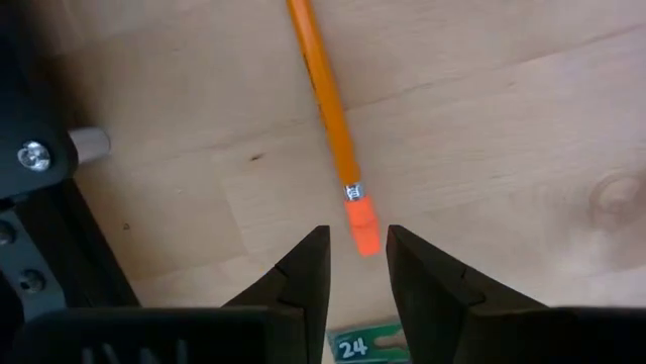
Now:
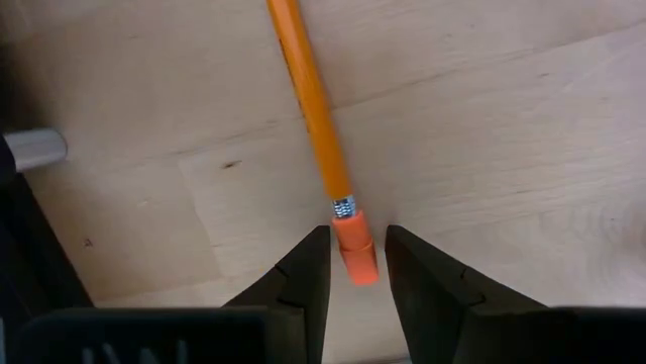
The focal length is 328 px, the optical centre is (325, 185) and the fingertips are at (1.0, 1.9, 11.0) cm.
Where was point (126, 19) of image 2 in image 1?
[169, 34]
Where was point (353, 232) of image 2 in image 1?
[361, 211]
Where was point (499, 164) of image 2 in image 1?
[476, 155]
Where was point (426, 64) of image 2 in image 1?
[421, 73]
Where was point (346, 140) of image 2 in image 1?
[356, 136]
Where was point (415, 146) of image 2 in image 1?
[412, 141]
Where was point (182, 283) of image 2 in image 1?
[209, 261]
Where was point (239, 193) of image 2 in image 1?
[263, 182]
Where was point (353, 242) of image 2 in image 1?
[361, 220]
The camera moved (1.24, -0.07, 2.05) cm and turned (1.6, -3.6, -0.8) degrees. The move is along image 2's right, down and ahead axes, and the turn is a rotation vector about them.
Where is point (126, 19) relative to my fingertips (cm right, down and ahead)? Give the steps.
Match in image 1: (169, 34)
Lens distortion: small
Corrected for the turn = (169, 34) rotated by (-1.6, 3.6, 0.8) degrees = (197, 47)
Parallax in x = 197 - 126 = 71 px
Pixels from centre = 197 - 325 = -128 px
Depth = (focal length * move right - pixels from centre * move ahead) / parallax = (328 * 1.24 - (-128) * 2.05) / 71 = (406.72 - (-262.4)) / 71 = 669.12 / 71 = 9.4 cm
Right of the camera = (x - centre x) * depth / focal length = (126 - 325) * 9.4 / 328 = -5.7 cm
Down from the camera = (y - centre y) * depth / focal length = (19 - 185) * 9.4 / 328 = -4.8 cm
Offset = (right, down, depth) - fingertips = (-5.7, -4.8, 9.4) - (1.0, 1.9, 11.0) = (-6.7, -6.7, -1.6) cm
Between the fingers? no
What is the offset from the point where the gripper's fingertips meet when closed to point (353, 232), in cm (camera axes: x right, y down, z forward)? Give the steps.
Match in image 1: (361, 211)
Lens distortion: small
Corrected for the turn = (361, 211) rotated by (-1.6, 3.6, 0.8) degrees = (382, 221)
Parallax in x = 382 - 353 = 29 px
Pixels from centre = 382 - 325 = 57 px
Depth = (focal length * move right - pixels from centre * move ahead) / parallax = (328 * 1.24 - 57 * 2.05) / 29 = (406.72 - 116.85) / 29 = 289.87 / 29 = 10.0 cm
Right of the camera = (x - centre x) * depth / focal length = (353 - 325) * 10.0 / 328 = 0.9 cm
Down from the camera = (y - centre y) * depth / focal length = (232 - 185) * 10.0 / 328 = 1.4 cm
Offset = (right, down, depth) - fingertips = (0.9, 1.4, 10.0) - (1.0, 1.9, 11.0) = (-0.1, -0.5, -1.0) cm
Between the fingers? yes
